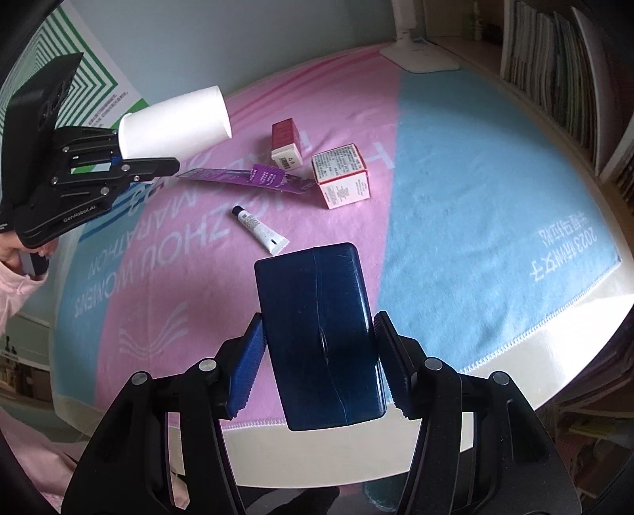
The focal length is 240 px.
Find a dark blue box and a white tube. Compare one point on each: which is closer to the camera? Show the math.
Dark blue box: pixel (321, 337), depth ≈ 10.3 cm
White tube: pixel (260, 230), depth ≈ 23.4 cm
Compare the depths: 10.3 < 23.4
Closer to the camera: dark blue box
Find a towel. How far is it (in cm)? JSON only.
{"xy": [456, 190], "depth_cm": 20.2}
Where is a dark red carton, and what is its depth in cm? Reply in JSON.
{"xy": [286, 142], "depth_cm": 24.8}
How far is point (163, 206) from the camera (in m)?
0.326
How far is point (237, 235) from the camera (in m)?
0.252
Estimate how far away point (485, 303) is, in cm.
16.0
